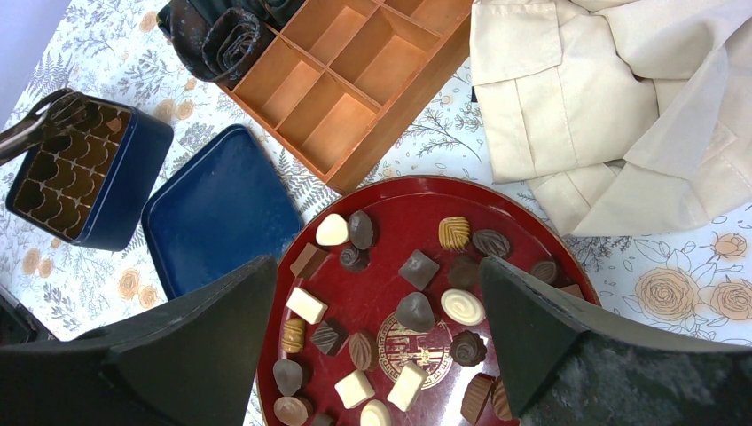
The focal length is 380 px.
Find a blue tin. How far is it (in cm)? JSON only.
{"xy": [82, 185], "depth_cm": 49.1}
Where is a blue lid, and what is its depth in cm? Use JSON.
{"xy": [220, 217], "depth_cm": 45.0}
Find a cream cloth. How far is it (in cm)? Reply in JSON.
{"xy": [578, 115], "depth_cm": 29.8}
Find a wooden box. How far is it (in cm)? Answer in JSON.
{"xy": [361, 58], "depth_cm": 41.0}
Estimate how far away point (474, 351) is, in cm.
30.8
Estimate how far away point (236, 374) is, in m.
0.108
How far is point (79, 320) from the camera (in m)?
0.498
